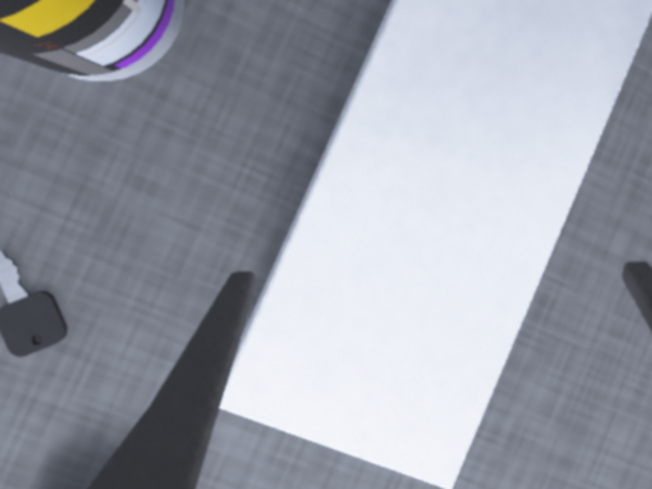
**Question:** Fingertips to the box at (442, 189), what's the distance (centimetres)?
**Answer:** 3.7 cm

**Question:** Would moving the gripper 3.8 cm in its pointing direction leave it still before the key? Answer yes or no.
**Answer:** yes

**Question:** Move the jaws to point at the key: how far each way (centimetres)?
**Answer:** 14.9 cm left and 6.7 cm down

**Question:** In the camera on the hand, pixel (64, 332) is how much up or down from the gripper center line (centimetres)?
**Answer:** 7.5 cm down

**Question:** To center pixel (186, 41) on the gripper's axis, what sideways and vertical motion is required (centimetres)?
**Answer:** 9.0 cm left and 2.0 cm up

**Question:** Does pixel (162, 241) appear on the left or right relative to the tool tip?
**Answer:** left

